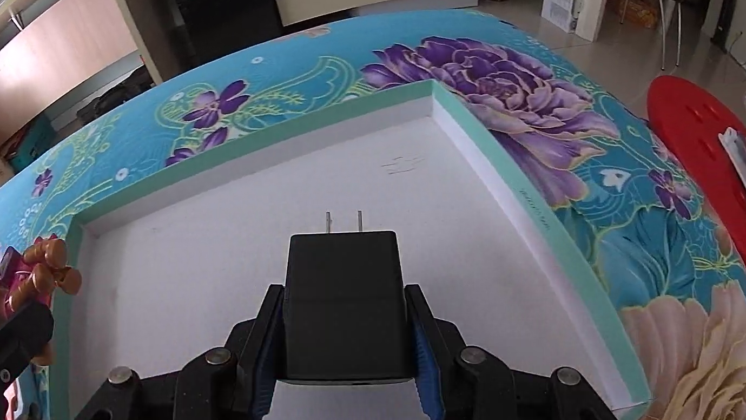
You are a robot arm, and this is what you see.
camera to the black plug adapter distance pls
[cm]
Approximately 9.5 centimetres
is the black plug adapter over 6.5 centimetres wide
Return a boolean.
False
